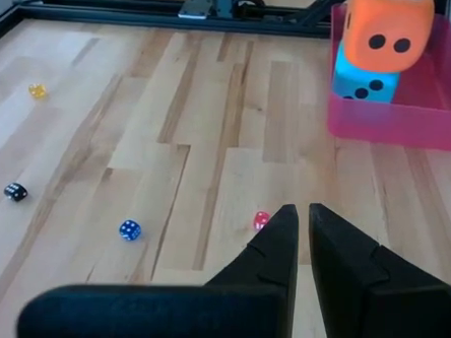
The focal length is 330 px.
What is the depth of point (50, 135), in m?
0.40
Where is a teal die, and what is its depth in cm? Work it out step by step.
Position in the image: (358, 84)
Endpoints: (335, 67), (395, 90)
Apparent size = √((395 − 335)² + (90 − 67)²) = 64 px
Actual size ≈ 7.8 cm
Depth = focal length × actual size / apparent size = 330 × 7.8 / 64 = 40.2 cm
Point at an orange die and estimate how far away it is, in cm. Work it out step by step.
Position in the image: (389, 18)
Endpoints: (347, 19), (430, 30)
Apparent size = √((430 − 347)² + (30 − 19)²) = 84 px
Actual size ≈ 8.6 cm
Depth = focal length × actual size / apparent size = 330 × 8.6 / 84 = 33.8 cm
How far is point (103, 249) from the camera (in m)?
0.31
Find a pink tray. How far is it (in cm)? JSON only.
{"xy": [439, 125], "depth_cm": 37.6}
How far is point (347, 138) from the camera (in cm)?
42.1
